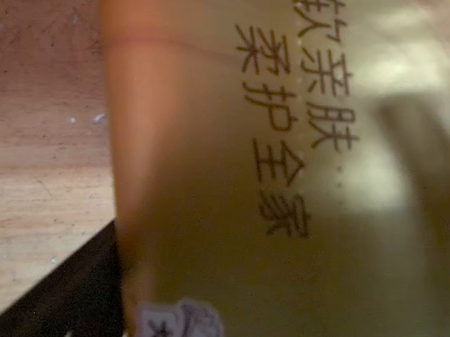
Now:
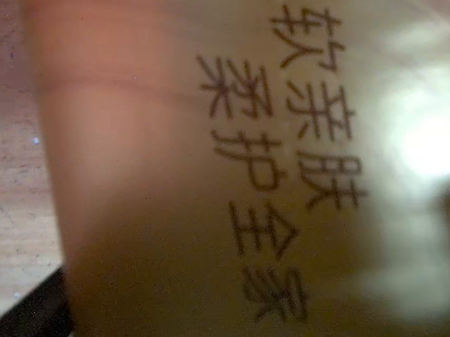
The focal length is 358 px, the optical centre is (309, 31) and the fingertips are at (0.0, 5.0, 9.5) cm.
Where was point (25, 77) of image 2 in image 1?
[65, 63]
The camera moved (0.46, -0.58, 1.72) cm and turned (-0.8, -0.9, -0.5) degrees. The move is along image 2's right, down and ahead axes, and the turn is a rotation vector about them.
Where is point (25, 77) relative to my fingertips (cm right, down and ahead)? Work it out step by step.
Same point in image 1: (65, 63)
Lens distortion: small
Corrected for the turn = (65, 63) rotated by (0.8, 0.9, 0.5) degrees = (73, 56)
Parallax in x = 73 - 25 = 48 px
Pixels from centre = 73 - 309 = -236 px
Depth = (focal length · move right - pixels from centre · move ahead) / parallax = (358 · 0.46 - (-236) · 1.72) / 48 = (164.68 - (-405.92)) / 48 = 570.6 / 48 = 11.9 cm
Right of the camera = (x - centre x) · depth / focal length = (25 - 309) · 11.9 / 358 = -9.4 cm
Down from the camera = (y - centre y) · depth / focal length = (77 - 31) · 11.9 / 358 = 1.5 cm
Offset = (right, down, depth) - fingertips = (-9.4, 1.5, 11.9) - (0.0, 5.0, 9.5) = (-9.4, -3.5, 2.4) cm
Between the fingers? no
